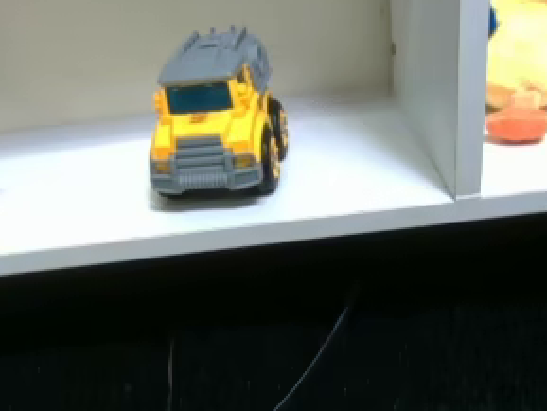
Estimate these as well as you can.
the truck grasp width: 7.2 centimetres.
the yellow duck plush at pixel x=540, y=38 depth estimate: 33.1 centimetres.
